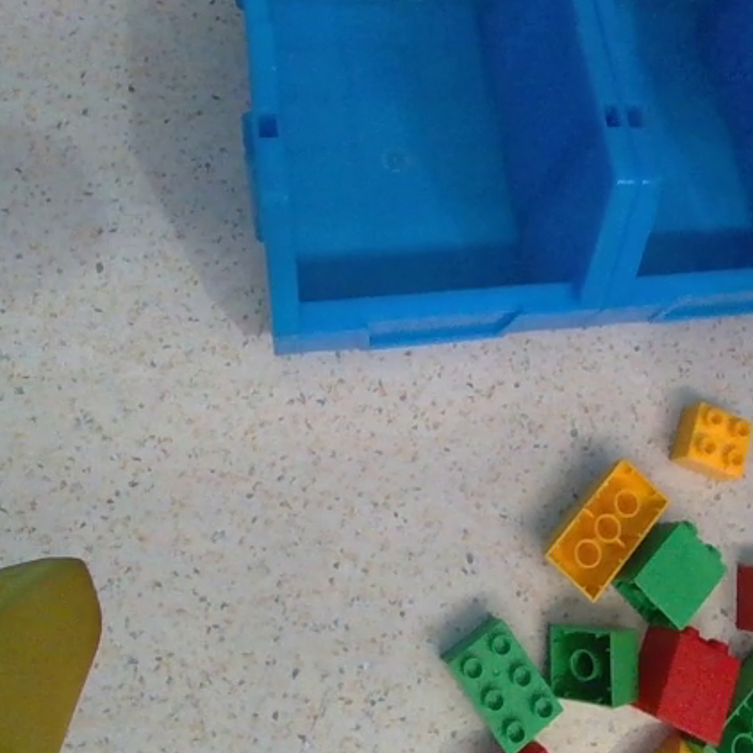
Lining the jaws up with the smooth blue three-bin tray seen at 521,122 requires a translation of 4.3 cm to the right and 0.9 cm up.
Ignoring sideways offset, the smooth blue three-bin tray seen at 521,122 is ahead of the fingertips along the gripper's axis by 32.1 cm.
